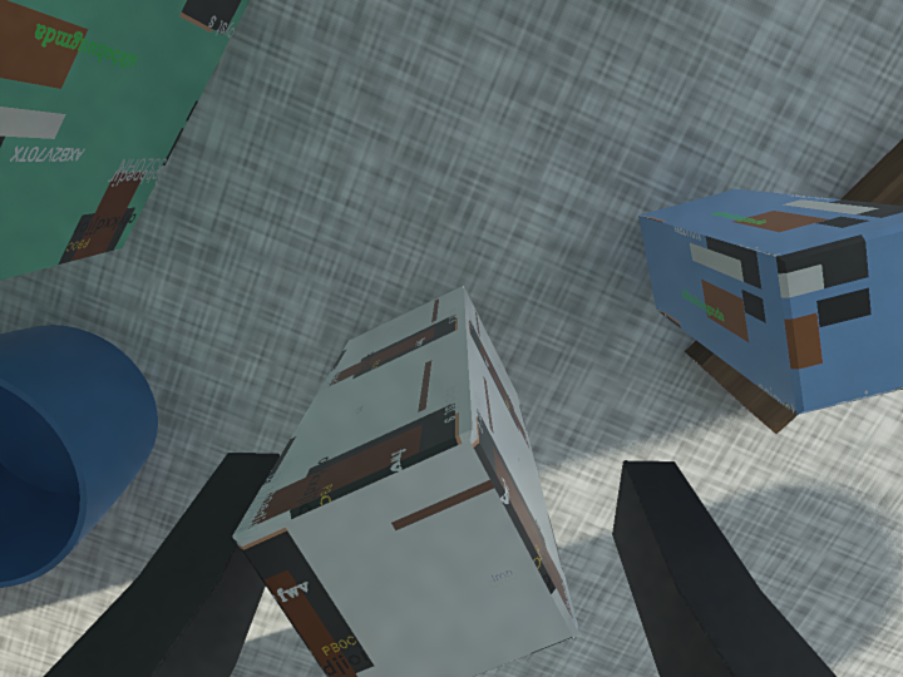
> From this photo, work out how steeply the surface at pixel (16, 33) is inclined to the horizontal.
90 deg
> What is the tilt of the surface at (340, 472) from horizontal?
90 deg
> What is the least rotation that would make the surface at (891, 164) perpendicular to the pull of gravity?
90 deg
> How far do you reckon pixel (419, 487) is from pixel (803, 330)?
5.9 cm
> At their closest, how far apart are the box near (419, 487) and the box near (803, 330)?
4.1 cm
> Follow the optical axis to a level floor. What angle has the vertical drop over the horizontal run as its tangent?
74 deg
